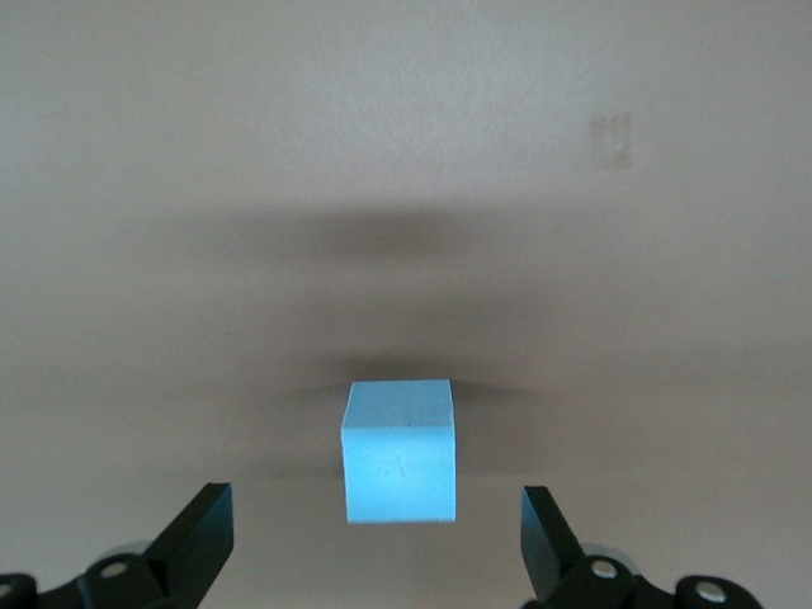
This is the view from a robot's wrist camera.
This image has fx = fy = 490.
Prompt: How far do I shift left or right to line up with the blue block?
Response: It comes to 5 mm to the right.

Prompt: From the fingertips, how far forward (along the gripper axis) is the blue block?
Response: The blue block: 83 mm.

